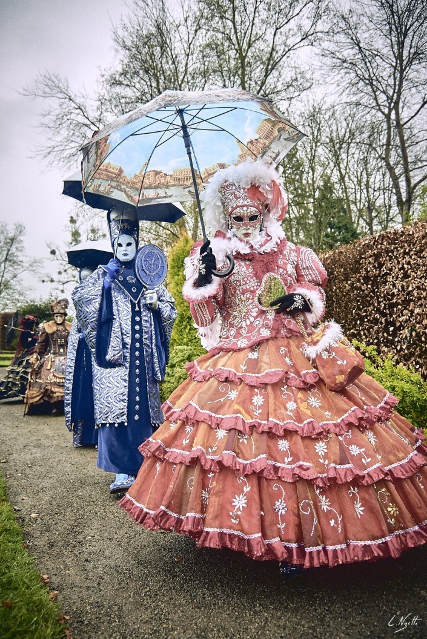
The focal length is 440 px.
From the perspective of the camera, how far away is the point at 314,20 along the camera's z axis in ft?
38.3

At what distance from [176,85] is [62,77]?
367cm

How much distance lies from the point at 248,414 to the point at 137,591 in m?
1.07

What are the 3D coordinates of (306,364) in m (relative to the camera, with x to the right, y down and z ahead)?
(0.51, 0.25, 2.42)

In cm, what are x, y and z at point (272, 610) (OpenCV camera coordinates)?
(27, 134, 202)

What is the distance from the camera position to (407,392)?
334cm

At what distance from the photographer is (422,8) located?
9.74m

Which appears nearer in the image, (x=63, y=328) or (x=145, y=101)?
(x=63, y=328)

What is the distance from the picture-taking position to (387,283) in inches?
198

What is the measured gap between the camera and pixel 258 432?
83.7 inches

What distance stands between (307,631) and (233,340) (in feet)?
4.78

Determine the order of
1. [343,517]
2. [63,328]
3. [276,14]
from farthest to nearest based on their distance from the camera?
[276,14] > [63,328] > [343,517]

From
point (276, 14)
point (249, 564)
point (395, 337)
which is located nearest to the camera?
point (249, 564)

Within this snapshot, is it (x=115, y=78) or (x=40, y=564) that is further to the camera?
(x=115, y=78)

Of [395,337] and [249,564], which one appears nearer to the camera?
[249,564]

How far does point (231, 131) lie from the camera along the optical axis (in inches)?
124

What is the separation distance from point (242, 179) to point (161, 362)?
1817 mm

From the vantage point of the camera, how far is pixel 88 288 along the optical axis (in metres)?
3.78

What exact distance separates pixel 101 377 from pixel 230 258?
1.73 metres

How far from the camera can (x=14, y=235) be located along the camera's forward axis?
90.2ft

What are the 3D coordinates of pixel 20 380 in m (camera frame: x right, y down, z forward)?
(-3.91, 1.25, 8.88)

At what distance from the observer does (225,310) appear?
2811 millimetres

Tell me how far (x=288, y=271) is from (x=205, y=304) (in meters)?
0.57
